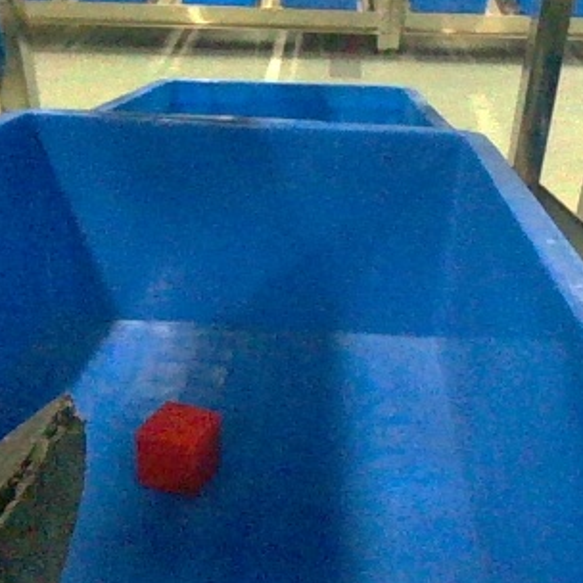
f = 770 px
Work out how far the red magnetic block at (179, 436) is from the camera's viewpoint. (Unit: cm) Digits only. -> 41.8
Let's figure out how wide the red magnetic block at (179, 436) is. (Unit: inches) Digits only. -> 1.8
